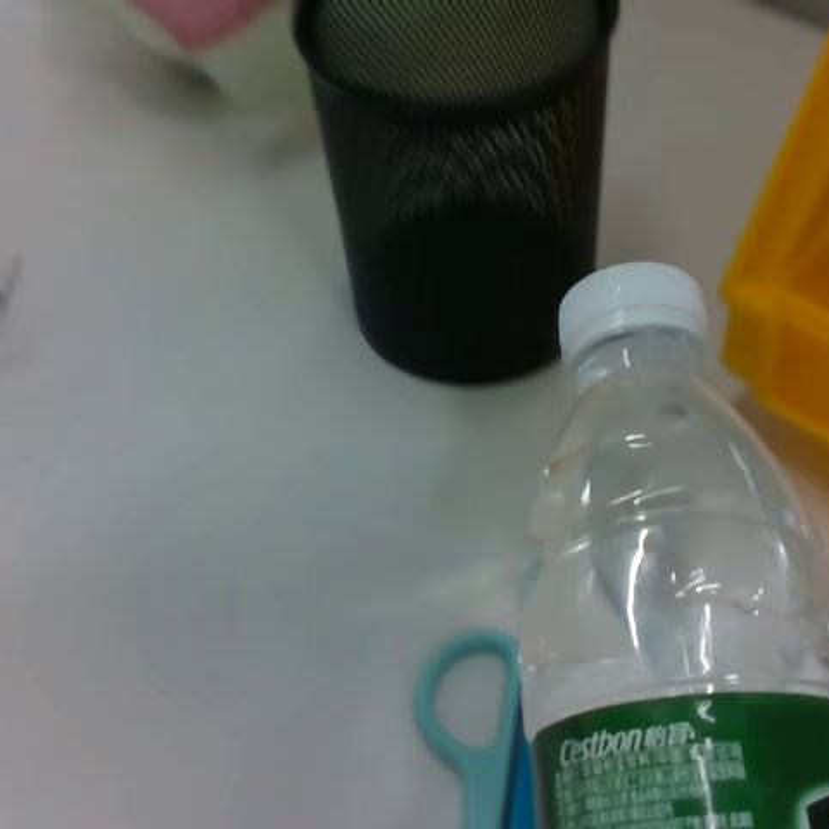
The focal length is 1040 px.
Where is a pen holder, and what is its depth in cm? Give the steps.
Position in the image: (458, 192)
Opposite edges: (334, 192), (600, 192)
Apparent size = 600 - 334 = 266 px
Actual size ≈ 7.4 cm
Distance = focal length × actual size / apparent size = 1040 × 7.4 / 266 = 28.9 cm
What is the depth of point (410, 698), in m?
0.26
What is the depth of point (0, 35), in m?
0.46
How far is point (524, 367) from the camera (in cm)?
32.2
